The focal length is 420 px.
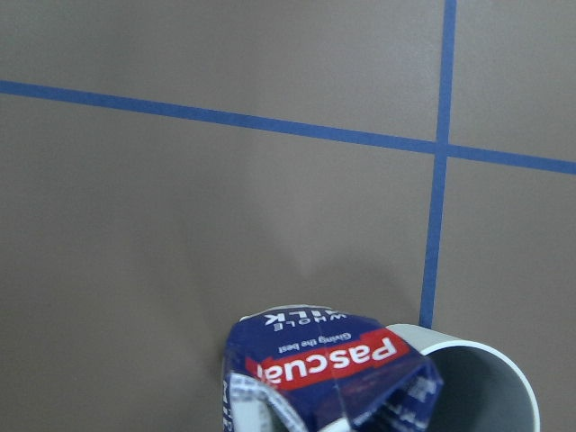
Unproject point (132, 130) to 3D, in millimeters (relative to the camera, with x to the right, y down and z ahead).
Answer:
(-118, -67, 317)

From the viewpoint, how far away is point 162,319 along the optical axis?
0.992 ft

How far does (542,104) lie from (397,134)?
12.1cm

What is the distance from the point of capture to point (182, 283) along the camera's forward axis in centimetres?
30.6

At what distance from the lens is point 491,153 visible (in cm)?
32.7

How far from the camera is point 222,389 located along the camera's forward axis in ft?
0.974

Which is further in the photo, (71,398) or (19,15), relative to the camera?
(19,15)

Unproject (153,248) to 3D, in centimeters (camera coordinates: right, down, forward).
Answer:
(-9.9, 2.2, 30.8)

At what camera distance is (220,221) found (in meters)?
0.312

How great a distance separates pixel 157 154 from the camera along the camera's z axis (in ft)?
1.036

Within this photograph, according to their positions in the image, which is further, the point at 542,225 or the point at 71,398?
the point at 542,225

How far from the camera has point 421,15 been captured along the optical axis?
337 millimetres

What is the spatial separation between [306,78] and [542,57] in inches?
7.60

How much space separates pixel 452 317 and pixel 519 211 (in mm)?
98

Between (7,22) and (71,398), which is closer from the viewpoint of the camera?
(71,398)

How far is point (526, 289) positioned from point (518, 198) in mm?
70

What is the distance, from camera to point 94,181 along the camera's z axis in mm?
312

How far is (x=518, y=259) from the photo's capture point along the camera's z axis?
0.318 metres

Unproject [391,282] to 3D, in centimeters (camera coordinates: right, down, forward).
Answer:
(7.6, 4.7, 31.2)

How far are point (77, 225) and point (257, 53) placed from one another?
18.9 centimetres

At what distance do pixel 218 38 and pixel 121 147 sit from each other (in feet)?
0.373
